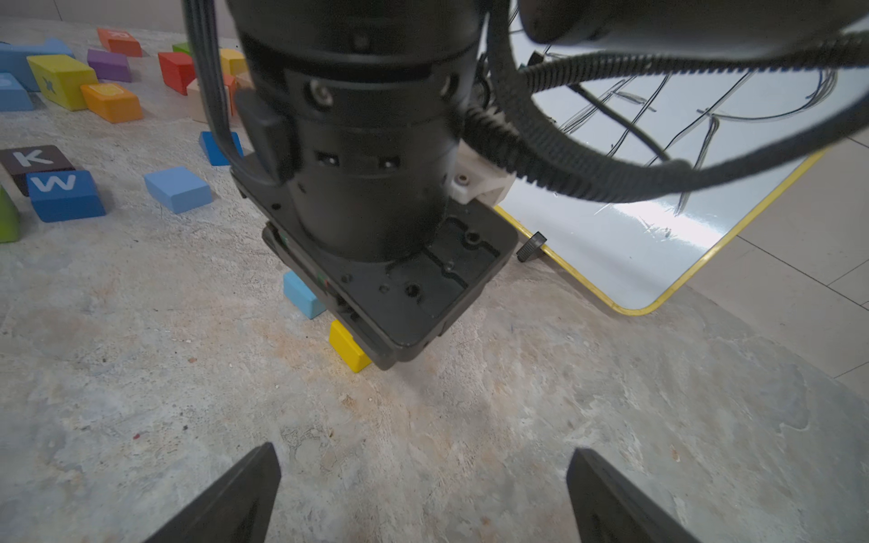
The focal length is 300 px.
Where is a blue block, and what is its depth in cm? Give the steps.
Position in the image: (176, 187)
Edge pixels: (173, 168), (183, 211)
Span in pixels = √((183 − 173)² + (211 − 168)²) = 44 px
Real span ≈ 3.6 cm
Distance from the camera = focal length × real span / span in pixels = 300 × 3.6 / 44 = 24.5 cm
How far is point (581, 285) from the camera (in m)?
0.34
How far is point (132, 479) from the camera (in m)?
0.13
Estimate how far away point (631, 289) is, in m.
0.29
